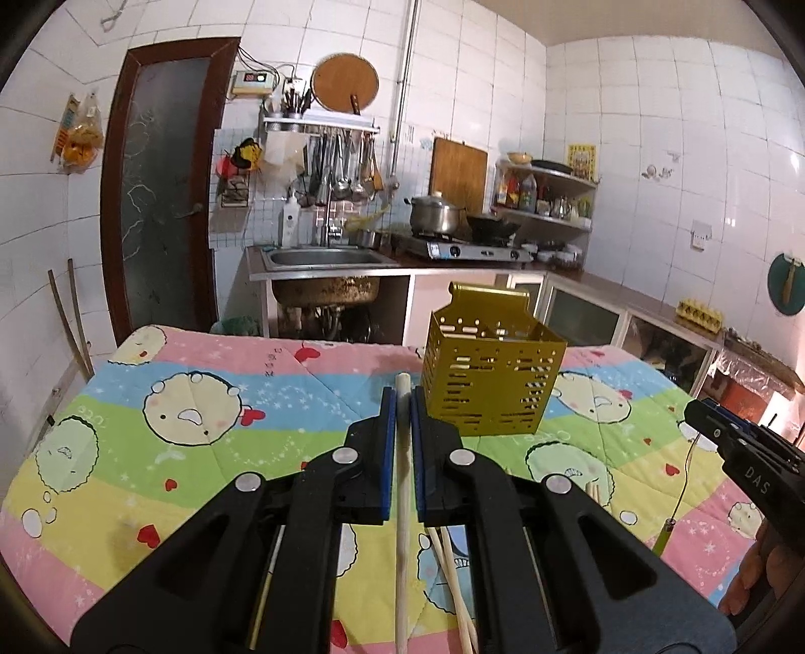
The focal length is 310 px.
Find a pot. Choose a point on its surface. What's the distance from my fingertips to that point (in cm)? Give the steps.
Where the fingertips would meet: at (401, 401), depth ≈ 13.1 cm
Pot: at (434, 214), depth ≈ 140.1 cm
Ahead = object depth - fingertip depth = 140.1 - 13.1 = 127.0 cm
Right of the fingertips ≈ 15.1 cm
Down from the fingertips ≈ -53.2 cm
Distance = √(ahead² + right² + down²) = √(127.0² + 15.1² + (-53.2)²) = 138.5 cm
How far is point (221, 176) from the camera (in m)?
1.163
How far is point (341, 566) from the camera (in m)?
0.182
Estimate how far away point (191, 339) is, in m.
0.451
